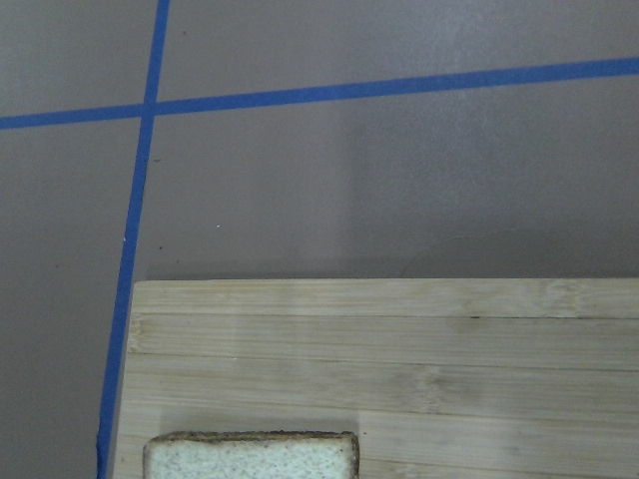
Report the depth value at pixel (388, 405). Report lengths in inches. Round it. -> Approximately 9 in.
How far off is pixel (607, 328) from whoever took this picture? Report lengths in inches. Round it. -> Maybe 8 in.
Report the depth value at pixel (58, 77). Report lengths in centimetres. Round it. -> I'd say 35 cm.
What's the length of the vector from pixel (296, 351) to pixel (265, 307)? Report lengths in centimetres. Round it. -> Roughly 3 cm.
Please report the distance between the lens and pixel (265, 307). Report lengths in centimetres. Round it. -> 25 cm.
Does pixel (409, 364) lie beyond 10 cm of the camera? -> Yep
